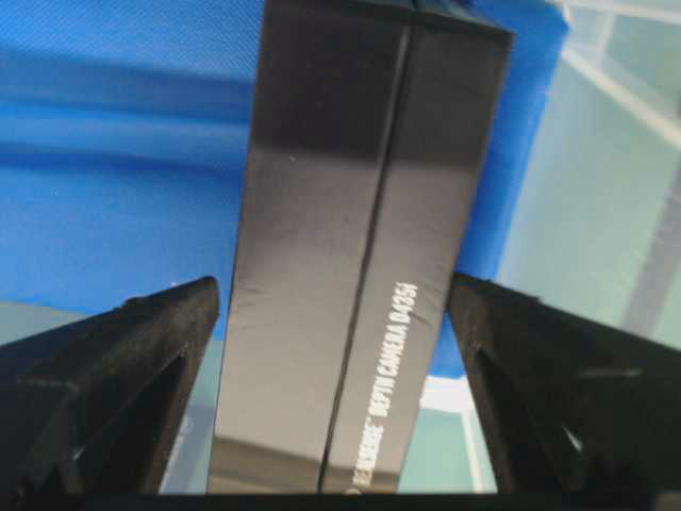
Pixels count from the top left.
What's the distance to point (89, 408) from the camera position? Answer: 92 mm
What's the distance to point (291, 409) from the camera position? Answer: 187 mm
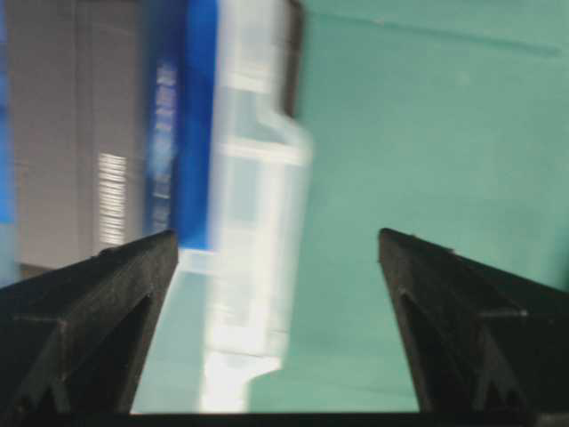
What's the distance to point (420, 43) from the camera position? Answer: 300 mm
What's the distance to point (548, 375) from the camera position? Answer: 78 mm
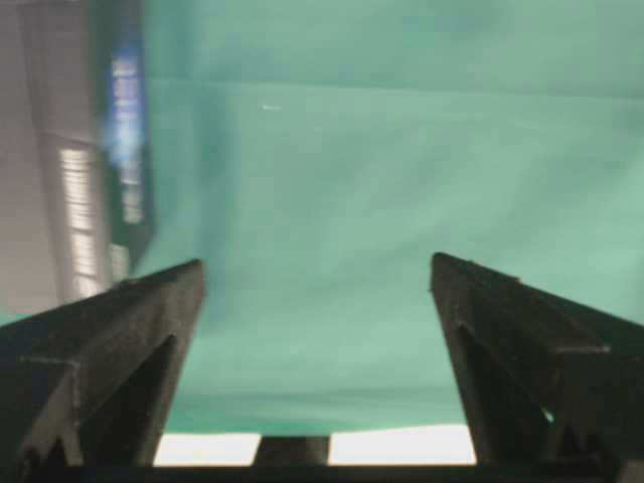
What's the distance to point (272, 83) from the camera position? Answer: 347 mm
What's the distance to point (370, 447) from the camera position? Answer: 451 mm
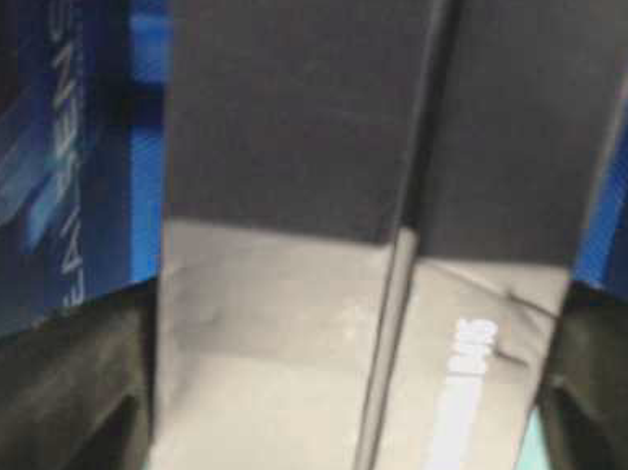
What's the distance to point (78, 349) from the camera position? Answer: 118 mm
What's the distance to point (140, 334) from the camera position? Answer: 141 mm
